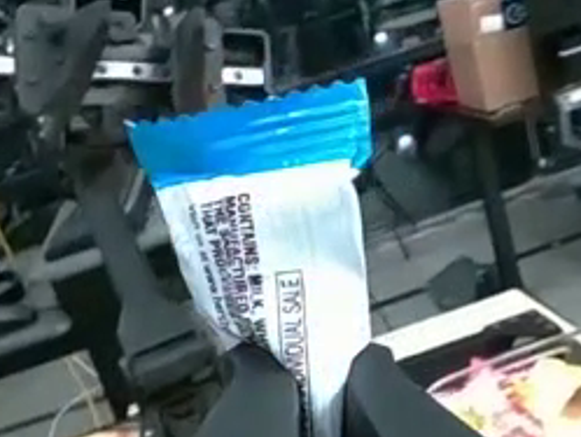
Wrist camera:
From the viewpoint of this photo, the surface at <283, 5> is 355 centimetres away.
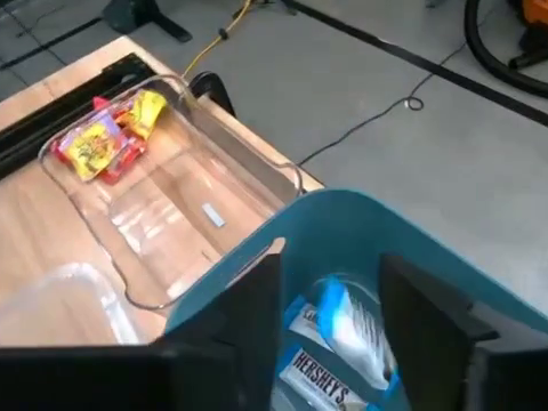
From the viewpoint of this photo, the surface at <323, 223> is 30 centimetres away.
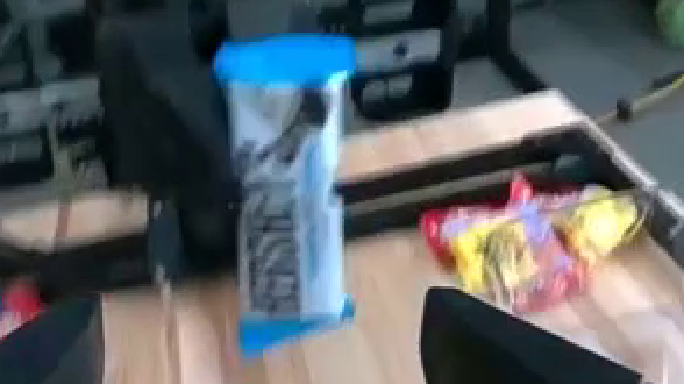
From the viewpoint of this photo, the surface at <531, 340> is 9 centimetres away.
